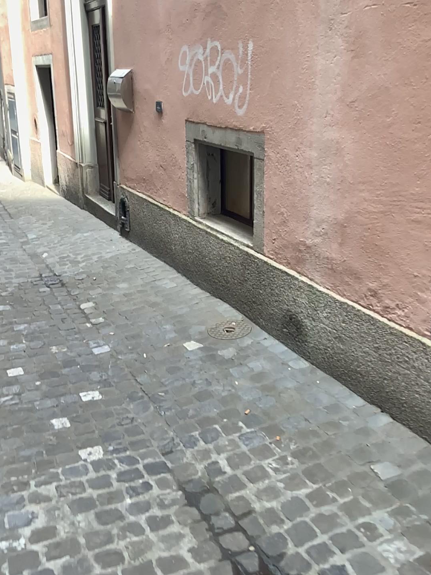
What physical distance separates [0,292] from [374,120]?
9.89 feet

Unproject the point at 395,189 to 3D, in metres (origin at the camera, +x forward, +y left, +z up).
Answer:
(2.45, -0.69, 0.38)

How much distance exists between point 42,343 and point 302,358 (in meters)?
1.45

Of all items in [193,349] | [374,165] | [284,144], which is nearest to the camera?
[374,165]

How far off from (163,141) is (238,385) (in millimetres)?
2180

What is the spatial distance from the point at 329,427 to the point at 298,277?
2.74 feet

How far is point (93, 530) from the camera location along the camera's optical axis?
214 cm

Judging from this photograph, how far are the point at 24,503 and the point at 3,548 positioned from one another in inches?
8.5

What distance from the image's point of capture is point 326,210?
114 inches

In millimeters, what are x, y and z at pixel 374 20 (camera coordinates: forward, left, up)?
(2385, -609, 1019)

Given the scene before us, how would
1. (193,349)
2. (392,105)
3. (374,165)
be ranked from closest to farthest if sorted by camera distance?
(392,105) < (374,165) < (193,349)

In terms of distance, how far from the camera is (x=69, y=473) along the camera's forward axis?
2.44 meters

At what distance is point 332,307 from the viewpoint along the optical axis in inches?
118

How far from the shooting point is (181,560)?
6.65 feet

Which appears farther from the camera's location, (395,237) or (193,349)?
(193,349)

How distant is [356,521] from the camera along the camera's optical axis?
213 cm

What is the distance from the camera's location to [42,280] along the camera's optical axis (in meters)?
4.76

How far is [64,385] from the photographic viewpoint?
3.12 meters

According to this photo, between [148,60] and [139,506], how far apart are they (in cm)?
340

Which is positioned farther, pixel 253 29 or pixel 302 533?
pixel 253 29

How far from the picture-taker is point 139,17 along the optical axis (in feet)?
15.4

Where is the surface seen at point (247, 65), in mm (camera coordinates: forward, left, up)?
(3344, -173, 1180)

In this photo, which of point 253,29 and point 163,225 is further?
point 163,225
